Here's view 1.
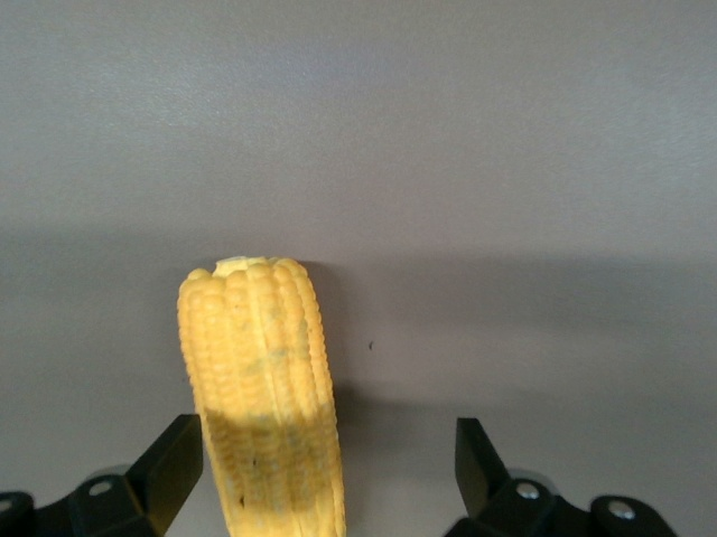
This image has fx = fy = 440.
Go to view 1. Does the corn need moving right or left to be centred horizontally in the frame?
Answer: right
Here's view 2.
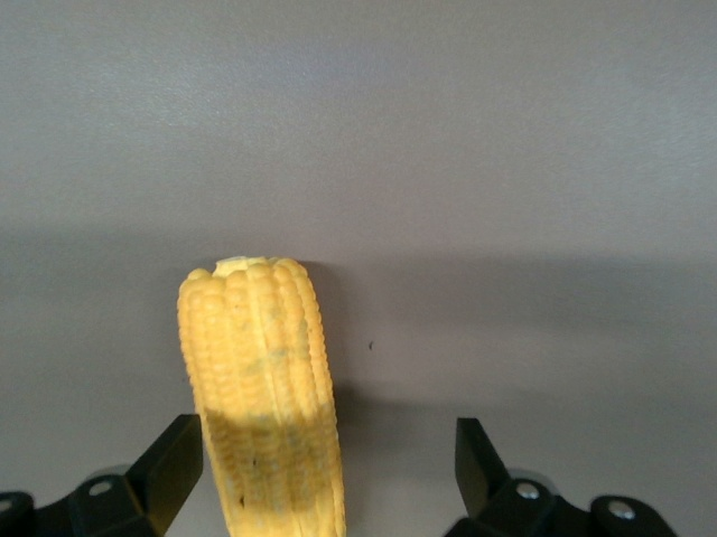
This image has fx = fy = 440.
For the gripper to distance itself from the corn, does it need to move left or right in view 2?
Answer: right
